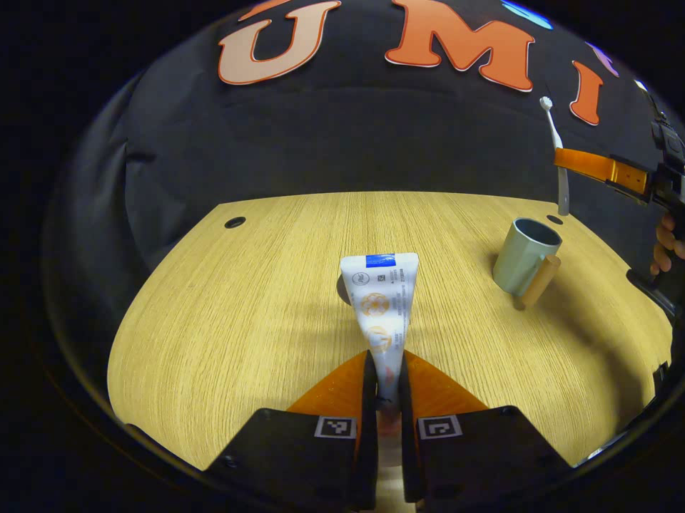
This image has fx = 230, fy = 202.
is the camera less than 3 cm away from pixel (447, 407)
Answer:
No
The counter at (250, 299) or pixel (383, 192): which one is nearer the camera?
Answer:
The counter at (250, 299)
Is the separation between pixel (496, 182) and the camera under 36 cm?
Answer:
No
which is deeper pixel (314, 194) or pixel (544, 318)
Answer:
Pixel (314, 194)
